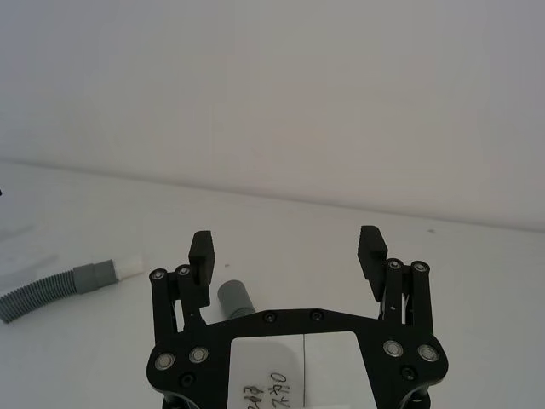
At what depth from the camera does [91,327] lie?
29.7cm

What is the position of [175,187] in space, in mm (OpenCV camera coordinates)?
(-146, -25, 497)

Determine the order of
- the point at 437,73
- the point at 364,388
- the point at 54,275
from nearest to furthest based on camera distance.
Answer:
1. the point at 364,388
2. the point at 54,275
3. the point at 437,73

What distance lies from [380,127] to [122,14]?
0.337m

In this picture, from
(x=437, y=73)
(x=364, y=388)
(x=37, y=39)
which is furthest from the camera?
(x=37, y=39)

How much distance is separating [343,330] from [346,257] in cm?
28.2

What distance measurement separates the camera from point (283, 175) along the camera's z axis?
18.69 inches

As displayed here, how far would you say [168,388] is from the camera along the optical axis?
0.098 metres

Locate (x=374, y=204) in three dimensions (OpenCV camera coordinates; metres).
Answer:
(0.141, 0.001, 0.473)

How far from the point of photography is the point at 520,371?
0.923 ft

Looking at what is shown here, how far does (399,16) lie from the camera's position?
34.2 centimetres

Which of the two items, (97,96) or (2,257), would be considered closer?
(2,257)

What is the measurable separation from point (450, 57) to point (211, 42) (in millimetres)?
267

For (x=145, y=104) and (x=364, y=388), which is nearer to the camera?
(x=364, y=388)

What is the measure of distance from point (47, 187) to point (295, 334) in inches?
19.72

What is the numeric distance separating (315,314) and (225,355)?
0.034 meters

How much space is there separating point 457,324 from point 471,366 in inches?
1.72

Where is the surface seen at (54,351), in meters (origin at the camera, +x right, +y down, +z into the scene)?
(-0.184, 0.123, 0.277)

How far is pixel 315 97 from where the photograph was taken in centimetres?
40.5

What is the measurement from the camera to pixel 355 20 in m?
0.351

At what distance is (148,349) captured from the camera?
281 millimetres

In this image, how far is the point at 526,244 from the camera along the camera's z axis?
16.70 inches
